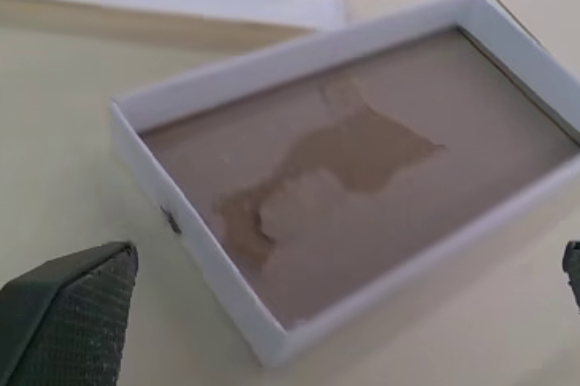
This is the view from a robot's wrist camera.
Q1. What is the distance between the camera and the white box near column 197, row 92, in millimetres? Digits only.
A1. 215

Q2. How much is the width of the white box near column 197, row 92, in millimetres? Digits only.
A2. 98

